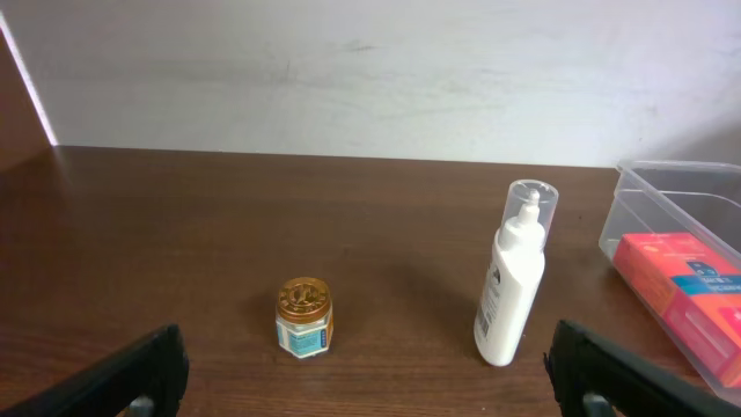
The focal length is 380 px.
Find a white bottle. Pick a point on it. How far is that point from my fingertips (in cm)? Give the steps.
Where the fingertips would meet: at (368, 342), depth ≈ 9.5 cm
White bottle: at (518, 260), depth ≈ 23.9 cm
Ahead = object depth − fingertip depth = 23.9 − 9.5 = 14.4 cm
Right of the fingertips ≈ 9.4 cm
Down from the fingertips ≈ -0.2 cm
Distance = √(ahead² + right² + down²) = √(14.4² + 9.4² + (-0.2)²) = 17.2 cm
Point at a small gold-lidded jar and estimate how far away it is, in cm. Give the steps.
Pixel: (305, 323)
Edges: (304, 277), (304, 357)
Apparent size = 357 − 277 = 80 px
Physical size ≈ 6.0 cm
Depth = focal length × physical size / apparent size = 380 × 6.0 / 80 = 28.5 cm
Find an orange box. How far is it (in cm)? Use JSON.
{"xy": [686, 279], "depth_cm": 30.2}
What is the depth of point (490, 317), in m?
0.266
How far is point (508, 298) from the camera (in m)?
0.247
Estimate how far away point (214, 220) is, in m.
0.456
